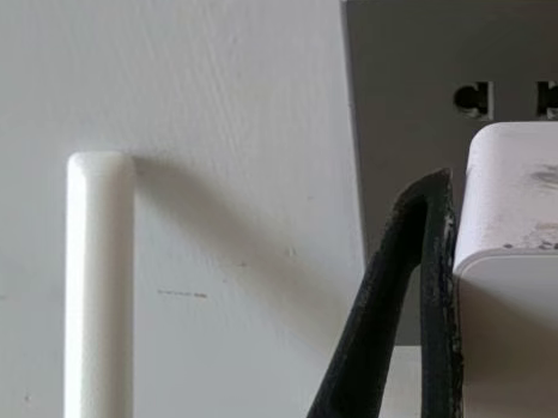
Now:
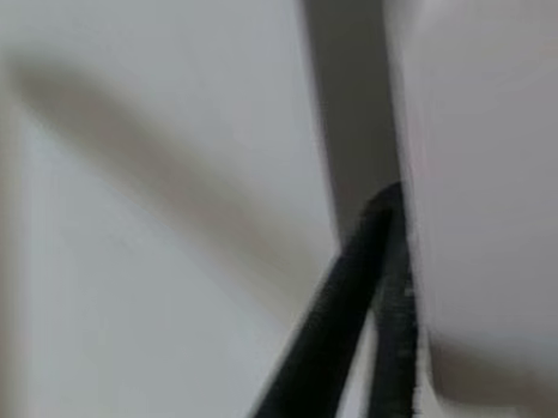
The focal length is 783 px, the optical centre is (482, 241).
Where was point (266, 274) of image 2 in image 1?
[315, 309]
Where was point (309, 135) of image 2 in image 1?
[352, 207]
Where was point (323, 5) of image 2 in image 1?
[370, 120]
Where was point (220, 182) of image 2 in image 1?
[285, 242]
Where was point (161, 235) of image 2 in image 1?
[237, 282]
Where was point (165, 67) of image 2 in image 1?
[249, 161]
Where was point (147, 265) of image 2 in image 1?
[225, 305]
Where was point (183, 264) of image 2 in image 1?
[252, 303]
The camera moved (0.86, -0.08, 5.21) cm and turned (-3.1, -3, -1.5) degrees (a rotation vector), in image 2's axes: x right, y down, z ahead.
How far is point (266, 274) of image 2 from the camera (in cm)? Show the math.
In image 1: (315, 309)
Lens distortion: small
Without the rotation = (315, 309) rotated by (3.1, 3, 1.5) degrees = (357, 262)
Shift in x = 357 − 266 = 91 px
Pixels from centre = 357 − 482 = -125 px
Depth = (focal length × move right − pixels from centre × move ahead) ÷ shift = (783 × 0.86 − (-125) × 5.21) ÷ 91 = (673.38 − (-651.25)) ÷ 91 = 1324.63 ÷ 91 = 14.6 cm
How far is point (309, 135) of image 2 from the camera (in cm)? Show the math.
In image 1: (352, 207)
Lens distortion: small
Without the rotation = (352, 207) rotated by (3.1, 3, 1.5) degrees = (395, 162)
Shift in x = 395 − 309 = 86 px
Pixels from centre = 395 − 482 = -87 px
Depth = (focal length × move right − pixels from centre × move ahead) ÷ shift = (783 × 0.86 − (-87) × 5.21) ÷ 86 = (673.38 − (-453.27)) ÷ 86 = 1126.65 ÷ 86 = 13.1 cm
